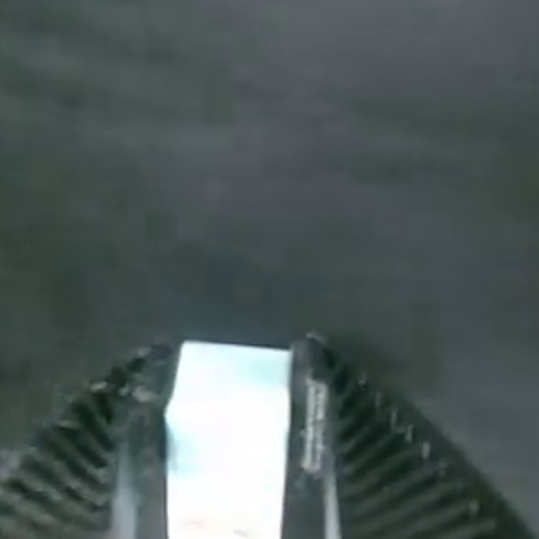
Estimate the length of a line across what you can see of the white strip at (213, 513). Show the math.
Actual size ≈ 1.8 cm
Edges: (168, 510), (282, 518)
Apparent size = √((282 - 168)² + (518 - 510)²) = 114 px
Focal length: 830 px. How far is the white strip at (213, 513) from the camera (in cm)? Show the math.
Depth = focal length · actual size / apparent size = 830 · 1.8 / 114 = 13.1 cm
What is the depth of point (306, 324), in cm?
13.1
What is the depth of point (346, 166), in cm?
11.7
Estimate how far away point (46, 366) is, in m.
0.138
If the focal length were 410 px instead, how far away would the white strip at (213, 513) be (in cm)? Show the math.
Depth = focal length · actual size / apparent size = 410 · 1.8 / 114 = 6.5 cm
